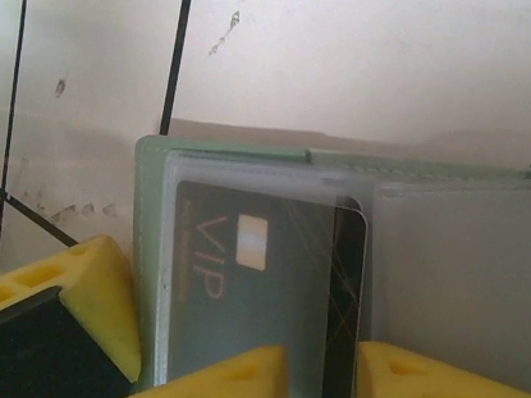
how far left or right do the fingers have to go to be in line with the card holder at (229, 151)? 21 mm left
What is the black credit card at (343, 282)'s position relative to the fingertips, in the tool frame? 5 mm right / 10 mm up / 14 mm forward
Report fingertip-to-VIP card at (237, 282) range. ~33 mm
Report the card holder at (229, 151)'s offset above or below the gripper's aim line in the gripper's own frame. 26 mm up
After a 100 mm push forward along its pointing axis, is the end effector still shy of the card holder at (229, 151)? no
